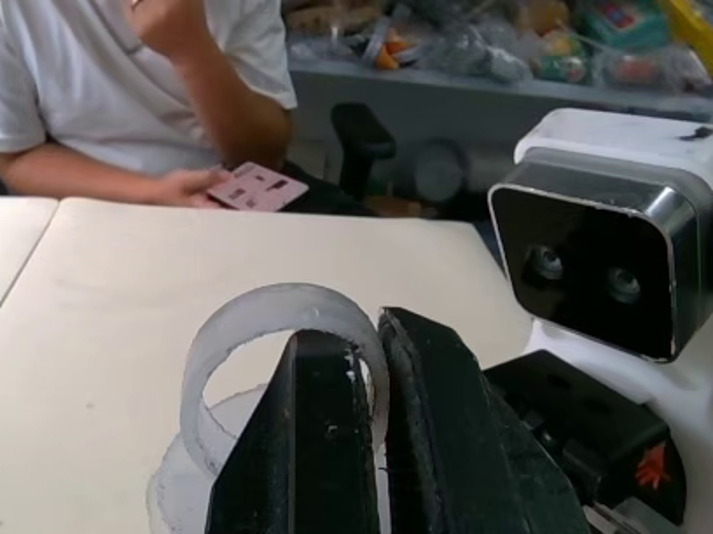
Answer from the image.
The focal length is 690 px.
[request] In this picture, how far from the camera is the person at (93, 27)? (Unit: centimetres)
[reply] Looks like 82.1cm.
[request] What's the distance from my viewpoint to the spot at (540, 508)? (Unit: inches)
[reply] The depth is 2.6in.
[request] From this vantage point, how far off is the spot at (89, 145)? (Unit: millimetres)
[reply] I'd say 898mm.
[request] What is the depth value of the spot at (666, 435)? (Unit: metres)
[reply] Maybe 0.151m.
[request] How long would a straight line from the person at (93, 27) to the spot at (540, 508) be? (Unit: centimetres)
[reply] Around 88.7cm, point to point.
